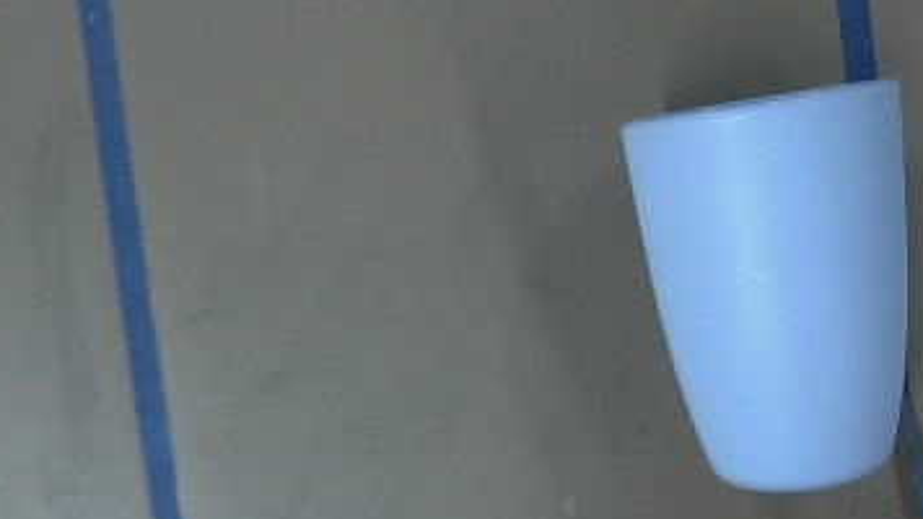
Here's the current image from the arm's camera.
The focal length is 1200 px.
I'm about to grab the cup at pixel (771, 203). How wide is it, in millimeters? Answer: Roughly 67 millimeters.
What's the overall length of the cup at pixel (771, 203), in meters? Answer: close to 0.108 meters
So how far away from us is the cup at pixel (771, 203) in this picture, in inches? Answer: Roughly 12.3 inches.
